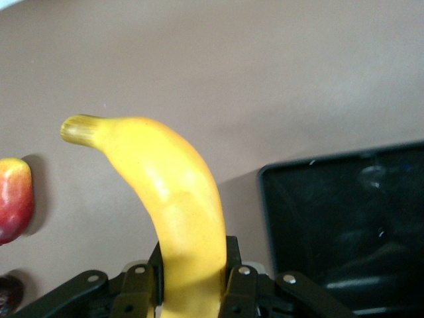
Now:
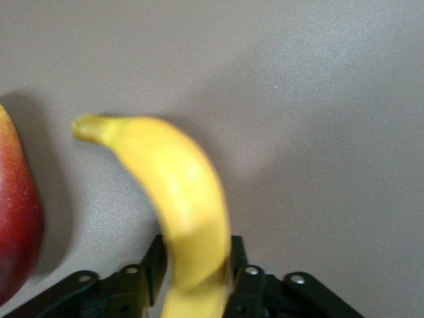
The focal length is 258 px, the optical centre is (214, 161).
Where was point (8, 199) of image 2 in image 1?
[19, 205]
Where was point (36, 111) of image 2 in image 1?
[40, 165]
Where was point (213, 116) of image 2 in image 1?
[113, 187]
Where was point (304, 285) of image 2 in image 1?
on the gripper
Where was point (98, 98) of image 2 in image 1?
[67, 166]
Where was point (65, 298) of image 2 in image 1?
on the gripper
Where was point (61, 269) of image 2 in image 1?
[35, 235]
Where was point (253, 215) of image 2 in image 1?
[120, 235]
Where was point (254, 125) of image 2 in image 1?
[130, 196]
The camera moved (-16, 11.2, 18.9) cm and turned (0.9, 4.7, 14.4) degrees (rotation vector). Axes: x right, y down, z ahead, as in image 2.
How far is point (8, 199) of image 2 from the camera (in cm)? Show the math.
In image 1: (19, 205)
Lens distortion: small
Without the rotation = (19, 205) rotated by (-0.9, -4.7, -14.4) degrees = (2, 266)
Parallax in y = 266 - 199 = 67 px
Pixels from centre = 266 - 161 = 105 px
Depth = (focal length × move down - pixels from centre × move ahead) / parallax = (258 × 11.2 - 105 × 18.9) / 67 = (2889.6 - 1984.5) / 67 = 905.1 / 67 = 13.5 cm
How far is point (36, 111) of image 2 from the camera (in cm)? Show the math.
In image 1: (40, 165)
Lens distortion: small
Without the rotation = (40, 165) rotated by (-0.9, -4.7, -14.4) degrees = (15, 218)
Parallax in y = 218 - 111 = 107 px
Pixels from centre = 218 - 161 = 57 px
Depth = (focal length × move down - pixels from centre × move ahead) / parallax = (258 × 11.2 - 57 × 18.9) / 107 = (2889.6 - 1077.3) / 107 = 1812.3 / 107 = 16.9 cm
